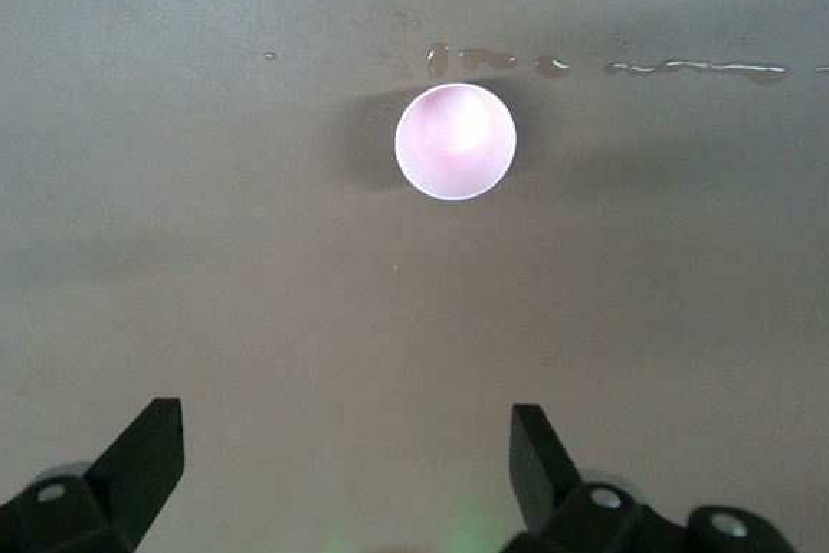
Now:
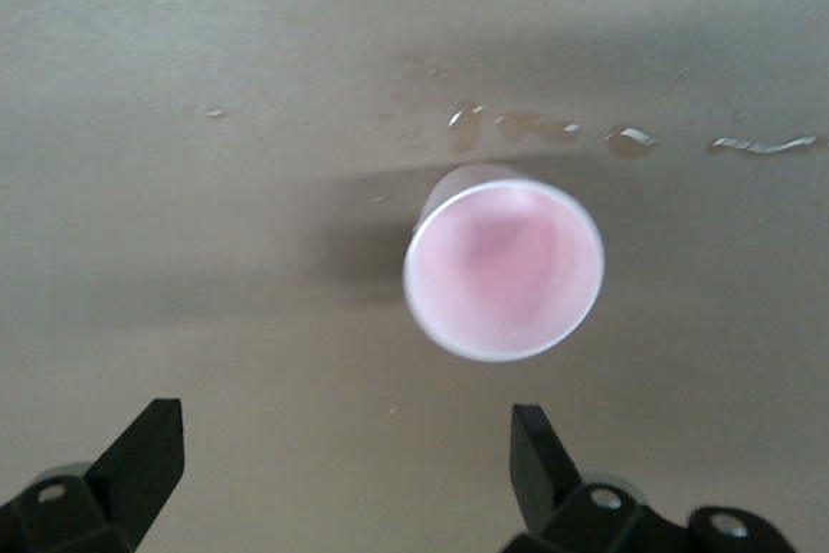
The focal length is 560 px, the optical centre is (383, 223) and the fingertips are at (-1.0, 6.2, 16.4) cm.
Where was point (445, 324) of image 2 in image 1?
[426, 186]
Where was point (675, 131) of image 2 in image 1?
[582, 58]
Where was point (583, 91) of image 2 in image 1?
[517, 32]
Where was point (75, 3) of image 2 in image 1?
out of view
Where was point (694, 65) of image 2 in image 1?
[592, 12]
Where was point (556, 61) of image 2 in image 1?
[497, 12]
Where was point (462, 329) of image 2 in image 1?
[434, 185]
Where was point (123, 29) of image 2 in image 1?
[208, 1]
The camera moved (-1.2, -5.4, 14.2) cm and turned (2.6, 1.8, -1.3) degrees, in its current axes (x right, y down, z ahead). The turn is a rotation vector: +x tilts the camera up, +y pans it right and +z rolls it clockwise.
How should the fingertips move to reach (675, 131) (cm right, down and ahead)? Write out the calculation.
In image 1: (582, 58)
Lens distortion: small
Corrected for the turn = (582, 58) rotated by (-2.6, -1.8, 1.3) degrees = (563, 91)
Shift in x = 563 − 675 = -112 px
Pixels from centre = 563 − 383 = 180 px
Depth = (focal length × move right − pixels from centre × move ahead) / shift = (560 × (-1.2) − 180 × 14.2) / (-112) = (-672 − 2556) / (-112) = -3228 / (-112) = 28.8 cm
Right of the camera ≈ 15.2 cm
Down from the camera ≈ -4.8 cm
Offset = (right, down, depth) − fingertips = (15.2, -4.8, 28.8) − (-1.0, 6.2, 16.4) = (16.2, -11.0, 12.4) cm
Is that point where the fingertips would close? no
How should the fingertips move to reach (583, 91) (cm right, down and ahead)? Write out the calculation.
In image 1: (517, 32)
Lens distortion: small
Corrected for the turn = (517, 32) rotated by (-2.6, -1.8, 1.3) degrees = (501, 64)
Shift in x = 501 − 583 = -82 px
Pixels from centre = 501 − 383 = 118 px
Depth = (focal length × move right − pixels from centre × move ahead) / shift = (560 × (-1.2) − 118 × 14.2) / (-82) = (-672 − 1675.6) / (-82) = -2347.6 / (-82) = 28.6 cm
Right of the camera = (x − centre x) × depth / focal length = (583 − 383) × 28.6 / 560 = 10.2 cm
Down from the camera = (y − centre y) × depth / focal length = (91 − 223) × 28.6 / 560 = -6.7 cm
Offset = (right, down, depth) − fingertips = (10.2, -6.7, 28.6) − (-1.0, 6.2, 16.4) = (11.2, -12.9, 12.2) cm
Is that point where the fingertips would close? no
